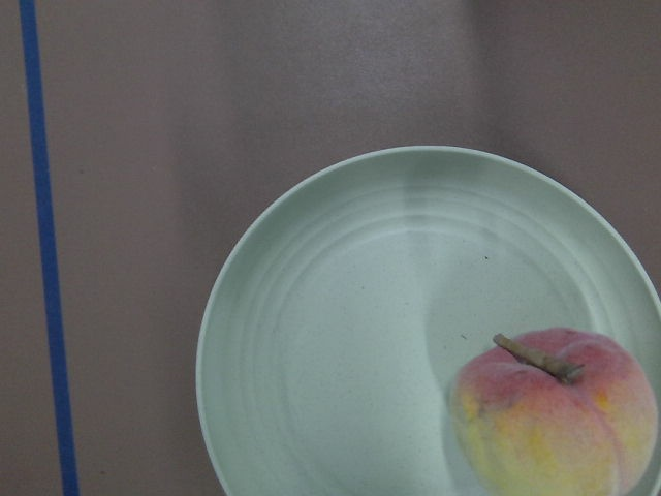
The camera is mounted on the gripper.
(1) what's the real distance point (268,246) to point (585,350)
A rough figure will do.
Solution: About 15 cm
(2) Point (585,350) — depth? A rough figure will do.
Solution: About 19 cm
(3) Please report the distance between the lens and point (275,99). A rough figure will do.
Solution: About 27 cm
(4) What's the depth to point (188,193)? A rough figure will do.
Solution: About 27 cm
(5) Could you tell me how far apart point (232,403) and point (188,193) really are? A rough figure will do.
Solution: About 12 cm
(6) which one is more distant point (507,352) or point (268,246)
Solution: Point (268,246)
